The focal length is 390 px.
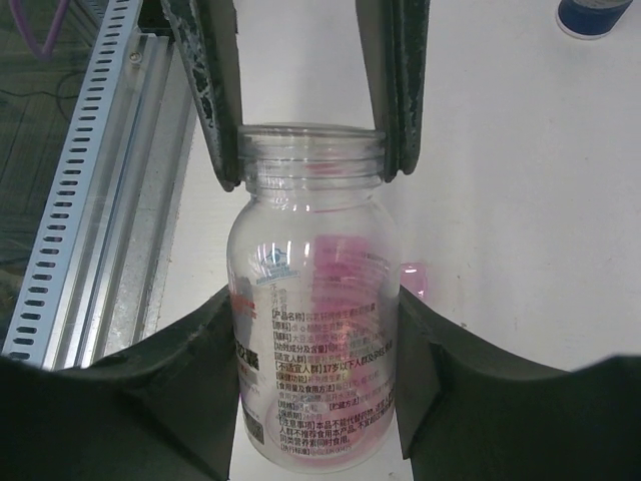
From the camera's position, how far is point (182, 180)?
0.337 meters

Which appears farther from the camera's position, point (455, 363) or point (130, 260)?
point (130, 260)

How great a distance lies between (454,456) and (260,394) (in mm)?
53

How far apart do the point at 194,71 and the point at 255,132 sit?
1.9cm

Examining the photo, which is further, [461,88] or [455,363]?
[461,88]

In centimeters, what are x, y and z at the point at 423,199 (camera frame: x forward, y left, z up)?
(30.9, -8.0, 3.4)

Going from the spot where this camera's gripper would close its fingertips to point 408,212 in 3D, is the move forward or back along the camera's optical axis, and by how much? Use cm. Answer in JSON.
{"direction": "forward", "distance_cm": 15.8}

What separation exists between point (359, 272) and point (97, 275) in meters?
0.298

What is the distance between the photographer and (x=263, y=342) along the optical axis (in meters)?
0.101

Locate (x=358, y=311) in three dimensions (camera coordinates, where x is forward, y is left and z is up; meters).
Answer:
(0.099, -0.009, -0.017)

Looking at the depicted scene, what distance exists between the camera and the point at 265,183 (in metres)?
0.095

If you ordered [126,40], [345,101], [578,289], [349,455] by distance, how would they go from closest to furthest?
[349,455] < [578,289] < [345,101] < [126,40]

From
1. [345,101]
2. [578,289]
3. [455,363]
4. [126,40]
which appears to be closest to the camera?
[455,363]

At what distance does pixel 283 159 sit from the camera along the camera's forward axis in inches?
3.61

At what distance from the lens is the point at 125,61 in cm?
38.3

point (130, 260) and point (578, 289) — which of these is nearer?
point (578, 289)

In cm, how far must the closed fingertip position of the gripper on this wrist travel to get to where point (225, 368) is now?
5.1

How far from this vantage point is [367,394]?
108 millimetres

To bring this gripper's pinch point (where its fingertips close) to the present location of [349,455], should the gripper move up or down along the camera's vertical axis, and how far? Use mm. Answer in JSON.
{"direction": "down", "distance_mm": 43}

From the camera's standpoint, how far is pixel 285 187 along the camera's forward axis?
9.4 centimetres

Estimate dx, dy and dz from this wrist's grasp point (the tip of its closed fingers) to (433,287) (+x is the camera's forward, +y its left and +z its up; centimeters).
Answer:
(13.9, -8.4, -1.5)

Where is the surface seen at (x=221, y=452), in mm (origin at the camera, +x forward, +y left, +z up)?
(105, 27, -57)

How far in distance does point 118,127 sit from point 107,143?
0.060 feet

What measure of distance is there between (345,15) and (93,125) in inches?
10.25

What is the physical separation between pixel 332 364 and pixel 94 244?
303mm

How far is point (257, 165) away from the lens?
0.095m

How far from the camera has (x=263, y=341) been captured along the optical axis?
0.330ft
